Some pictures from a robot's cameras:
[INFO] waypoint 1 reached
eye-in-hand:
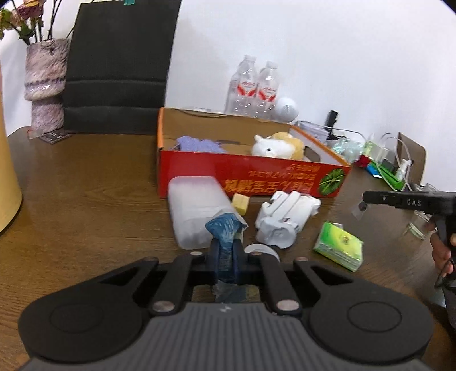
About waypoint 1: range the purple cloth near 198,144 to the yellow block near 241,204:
186 millimeters
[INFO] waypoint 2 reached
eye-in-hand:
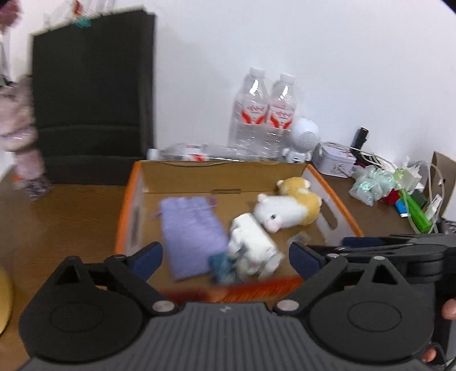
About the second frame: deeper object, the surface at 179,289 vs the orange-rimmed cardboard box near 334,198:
the orange-rimmed cardboard box near 334,198
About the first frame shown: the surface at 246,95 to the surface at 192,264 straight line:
532 millimeters
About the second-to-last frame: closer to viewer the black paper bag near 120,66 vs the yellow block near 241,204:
the yellow block
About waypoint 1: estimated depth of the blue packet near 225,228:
141 millimeters
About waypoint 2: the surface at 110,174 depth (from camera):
374 millimeters
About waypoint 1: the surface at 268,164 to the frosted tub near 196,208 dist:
128 millimeters
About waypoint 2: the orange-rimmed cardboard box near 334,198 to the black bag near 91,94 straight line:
451 millimeters
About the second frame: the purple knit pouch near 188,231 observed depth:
314 millimeters
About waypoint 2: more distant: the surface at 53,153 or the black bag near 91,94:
the surface at 53,153
